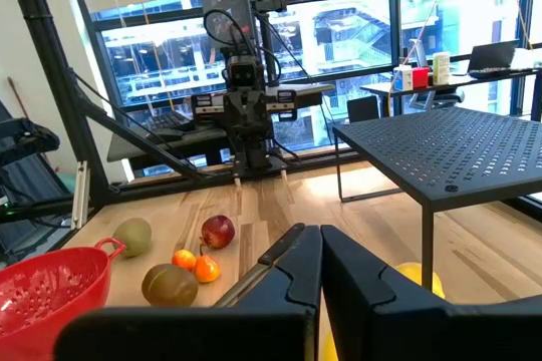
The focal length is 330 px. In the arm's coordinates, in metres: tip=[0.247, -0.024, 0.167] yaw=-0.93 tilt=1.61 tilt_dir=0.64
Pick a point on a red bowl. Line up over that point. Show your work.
Red bowl: pixel (24, 302)
Where the gripper would land: below the picture
Offset right in the picture ~ -0.333 m
Offset up in the picture ~ 0.194 m
Picture right, in the arm's axes = (cos(yaw), sin(yaw)) = (cos(-0.93), sin(-0.93)) = (0.598, -0.802)
Picture up, in the arm's axes = (-sin(yaw), cos(yaw)) = (0.802, 0.598)
Move = offset right * picture right + offset up * picture up = -0.333 * (0.598, -0.802) + 0.194 * (0.802, 0.598) = (-0.044, 0.383) m
Target = tip + move = (0.247, -0.024) + (-0.044, 0.383) = (0.203, 0.359) m
Length of the move = sqrt((-0.044)**2 + 0.383**2) = 0.386 m
Already lined up (within 0.02 m)? 0.386 >= 0.02, so no
